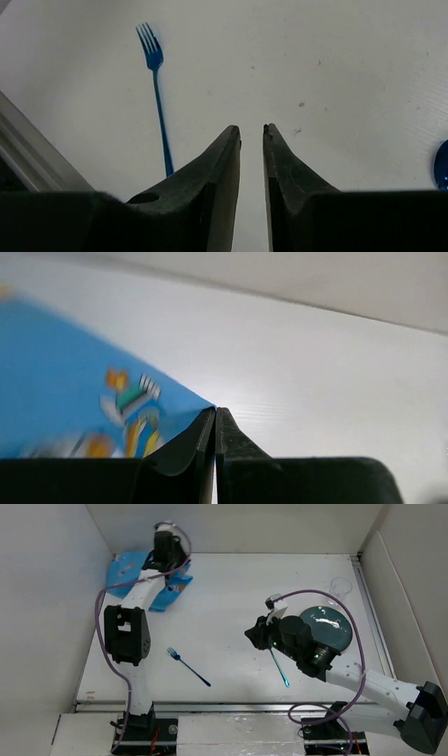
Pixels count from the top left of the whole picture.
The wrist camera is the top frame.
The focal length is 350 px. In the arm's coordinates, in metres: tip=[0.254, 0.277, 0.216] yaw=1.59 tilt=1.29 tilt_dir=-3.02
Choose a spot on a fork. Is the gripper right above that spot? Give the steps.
Fork: at (156, 94)
Spot straight below the gripper: (329, 186)
Error right in the picture ≈ -0.194 m
Error up in the picture ≈ 0.113 m
Picture right, in the arm's axes = (cos(yaw), sin(yaw)) = (cos(1.59), sin(1.59)) = (-0.019, 1.000)
Picture up, in the arm's axes = (-sin(yaw), cos(yaw)) = (-1.000, -0.019)
Move = error right * picture right + error up * picture up = -0.194 * (-0.019, 1.000) + 0.113 * (-1.000, -0.019) = (-0.109, -0.196) m
Target = tip + move = (0.254, 0.277) + (-0.109, -0.196) = (0.145, 0.081) m
Distance to move = sqrt((-0.109)^2 + (-0.196)^2) = 0.224 m
Lined up (within 0.02 m)? 0.224 >= 0.02, so no
